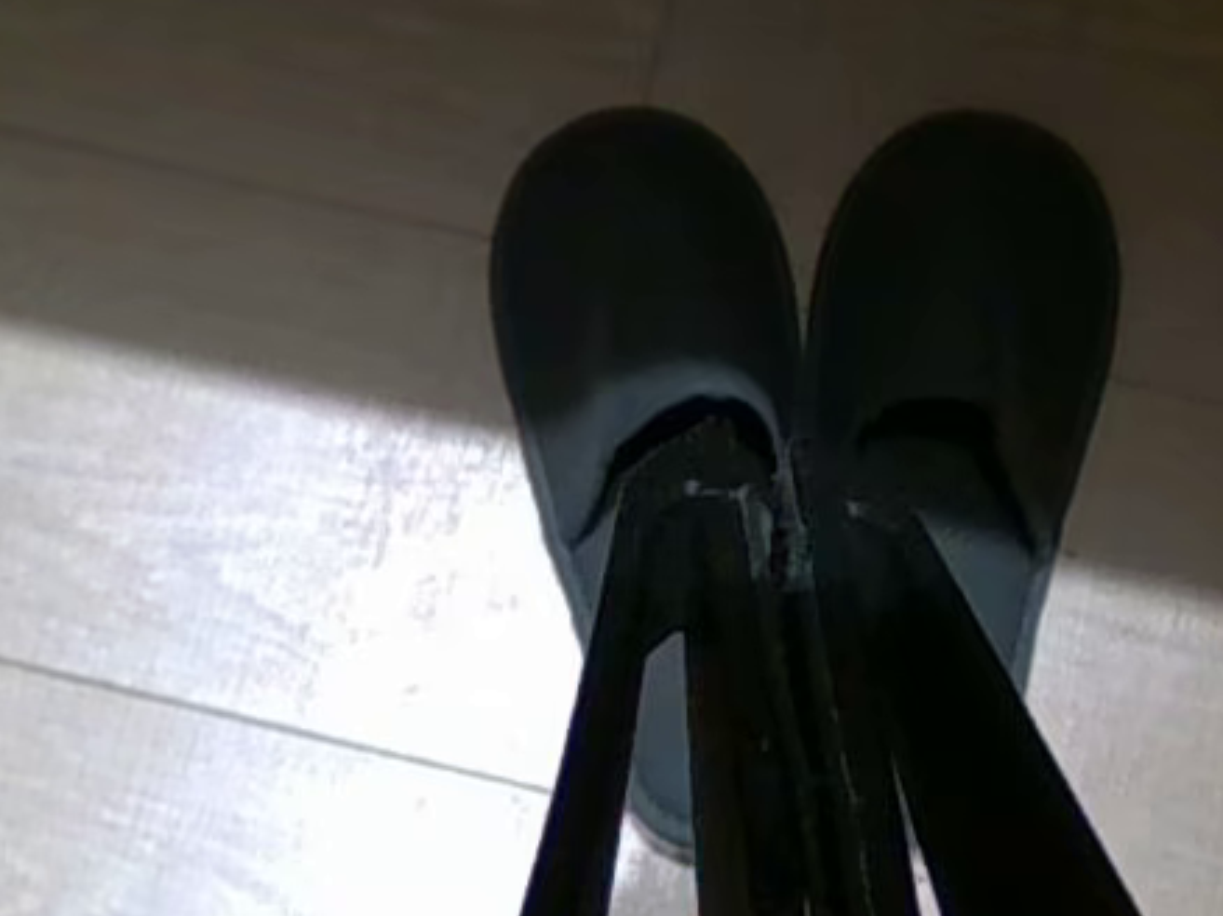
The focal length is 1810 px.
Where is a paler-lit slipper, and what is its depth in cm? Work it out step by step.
Pixel: (967, 280)
Edge pixels: (808, 342), (1093, 422)
Size in pixels = sqrt((1093 - 808)^2 + (422 - 342)^2) = 296 px
Physical size: about 10.5 cm
Distance = focal length * physical size / size in pixels = 1810 * 10.5 / 296 = 64.2 cm
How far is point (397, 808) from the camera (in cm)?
62.9
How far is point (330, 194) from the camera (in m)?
0.68
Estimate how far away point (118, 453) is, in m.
0.66
